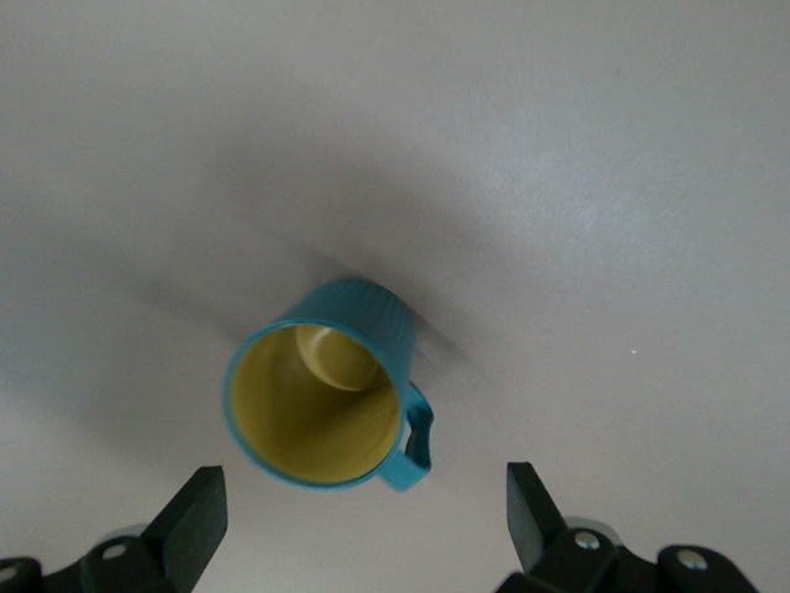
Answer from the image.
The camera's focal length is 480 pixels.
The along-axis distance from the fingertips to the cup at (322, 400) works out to 11.4 centimetres.
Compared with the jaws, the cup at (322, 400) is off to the left.
